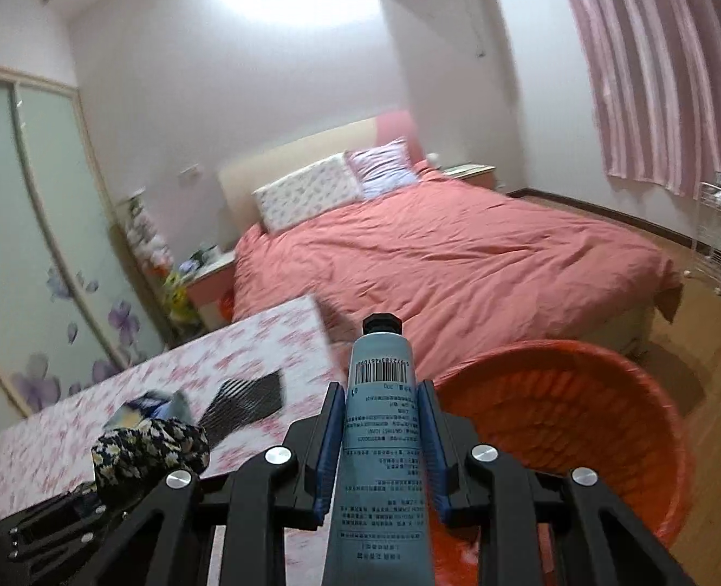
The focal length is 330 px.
Can you tell if the point at column 502, row 51 is closer to the camera than the point at column 141, row 359? Reply YES or NO.
NO
What's the as-the-crow-flies distance from the point at column 177, row 364 to the point at column 141, row 359? Use m. Number only.
1.72
Distance from camera to the point at column 110, row 170 minus distance to the point at column 385, row 291: what is it? Use m. Number only.
0.80
Is the point at column 177, row 364 less than 0.3 m from the camera? Reply YES or NO.
NO
How far back from the lens is the point at column 541, row 41? Use m. Number only.
1.82
How long would a straight line from the point at column 541, row 41 to the point at column 574, row 352 be? Use m. Number only.
2.87
What depth would a depth sensor at the camera report for the point at column 574, row 352? Use m. Number only.
0.29
